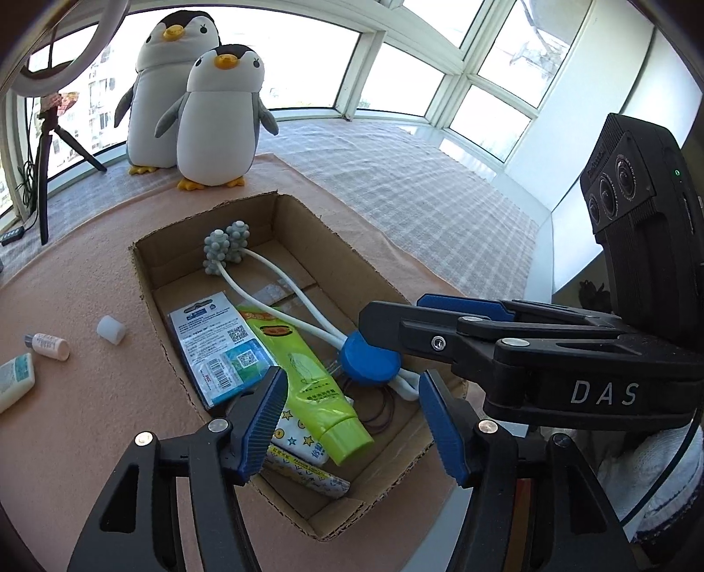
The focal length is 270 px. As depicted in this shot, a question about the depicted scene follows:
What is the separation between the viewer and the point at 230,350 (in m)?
0.177

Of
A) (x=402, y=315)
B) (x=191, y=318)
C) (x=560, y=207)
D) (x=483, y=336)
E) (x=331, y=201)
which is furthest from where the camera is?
(x=560, y=207)

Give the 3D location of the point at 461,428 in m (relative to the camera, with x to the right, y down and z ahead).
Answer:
(0.035, 0.041, 0.075)

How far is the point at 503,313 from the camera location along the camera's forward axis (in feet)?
0.442

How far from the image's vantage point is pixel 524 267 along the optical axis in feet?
1.641

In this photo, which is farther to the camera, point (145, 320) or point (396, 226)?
point (396, 226)

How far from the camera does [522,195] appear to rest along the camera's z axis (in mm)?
961

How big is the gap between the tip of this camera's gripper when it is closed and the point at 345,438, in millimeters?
44

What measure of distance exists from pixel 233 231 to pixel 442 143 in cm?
105.3

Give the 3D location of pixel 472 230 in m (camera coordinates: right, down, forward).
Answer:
(0.243, -0.143, 0.506)

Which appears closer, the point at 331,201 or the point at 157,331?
the point at 157,331

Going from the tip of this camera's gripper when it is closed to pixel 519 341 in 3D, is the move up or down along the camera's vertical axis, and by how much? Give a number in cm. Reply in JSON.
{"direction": "up", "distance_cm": 2.4}

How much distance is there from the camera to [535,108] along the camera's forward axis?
851 mm

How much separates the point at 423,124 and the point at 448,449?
1412 millimetres

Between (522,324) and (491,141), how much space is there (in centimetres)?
151.2

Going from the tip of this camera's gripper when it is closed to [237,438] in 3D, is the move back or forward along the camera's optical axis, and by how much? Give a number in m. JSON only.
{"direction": "back", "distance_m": 0.062}

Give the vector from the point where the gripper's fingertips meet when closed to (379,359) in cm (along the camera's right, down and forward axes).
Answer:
(2.1, 1.2, 7.8)

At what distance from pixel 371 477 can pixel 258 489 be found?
91mm

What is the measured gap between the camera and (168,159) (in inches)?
12.78

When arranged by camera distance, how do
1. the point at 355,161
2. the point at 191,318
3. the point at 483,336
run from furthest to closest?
the point at 355,161 > the point at 191,318 > the point at 483,336

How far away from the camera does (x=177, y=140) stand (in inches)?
10.27

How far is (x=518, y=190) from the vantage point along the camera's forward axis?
98.5 centimetres

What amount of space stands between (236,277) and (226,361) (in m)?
0.111

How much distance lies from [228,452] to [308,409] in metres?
0.091

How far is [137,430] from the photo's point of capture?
14.3 centimetres

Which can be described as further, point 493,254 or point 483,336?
point 493,254

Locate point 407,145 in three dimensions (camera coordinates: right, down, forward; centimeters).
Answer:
(16.7, -48.4, 74.0)
